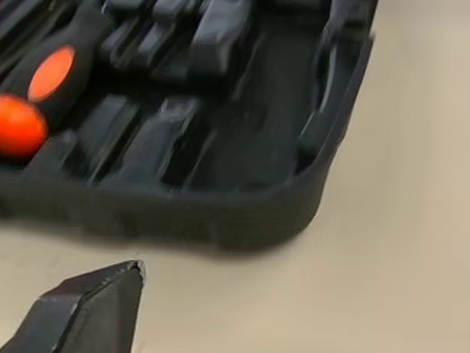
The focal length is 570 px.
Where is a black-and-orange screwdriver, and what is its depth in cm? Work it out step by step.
Position in the image: (47, 82)
Endpoints: (24, 56), (76, 100)
Apparent span = sqrt((76 - 24)^2 + (100 - 56)^2) = 68 px
Physical span: about 2.5 cm
Distance from the camera = focal length * physical span / apparent span = 570 * 2.5 / 68 = 21.0 cm
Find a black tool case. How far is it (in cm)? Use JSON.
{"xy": [200, 136], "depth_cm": 20.3}
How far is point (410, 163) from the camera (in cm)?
20.2
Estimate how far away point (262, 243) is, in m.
0.174
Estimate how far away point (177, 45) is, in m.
0.238
